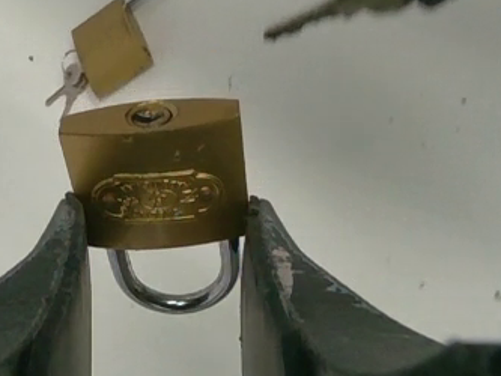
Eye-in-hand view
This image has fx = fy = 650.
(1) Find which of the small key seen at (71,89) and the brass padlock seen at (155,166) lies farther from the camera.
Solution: the small key
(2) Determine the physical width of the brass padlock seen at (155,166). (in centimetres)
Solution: approx. 3.7cm
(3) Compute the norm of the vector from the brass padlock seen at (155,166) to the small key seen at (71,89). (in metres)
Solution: approx. 0.396m
